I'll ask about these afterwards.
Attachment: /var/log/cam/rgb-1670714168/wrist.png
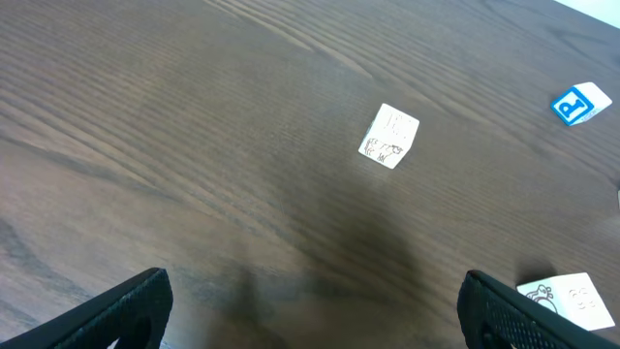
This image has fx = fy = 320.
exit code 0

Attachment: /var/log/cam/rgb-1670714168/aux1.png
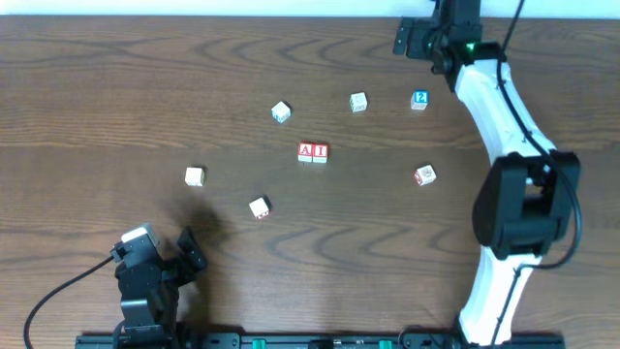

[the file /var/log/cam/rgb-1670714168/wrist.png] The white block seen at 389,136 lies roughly 14.7 cm from the fingertips.
